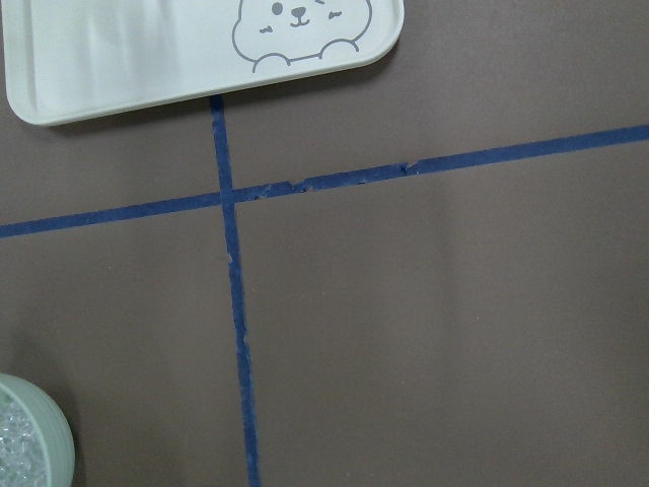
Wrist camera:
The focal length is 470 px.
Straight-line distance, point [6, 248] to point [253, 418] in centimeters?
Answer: About 24.1 centimetres.
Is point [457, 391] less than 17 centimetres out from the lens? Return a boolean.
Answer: False
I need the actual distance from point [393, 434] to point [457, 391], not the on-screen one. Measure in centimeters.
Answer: About 5.2 centimetres.
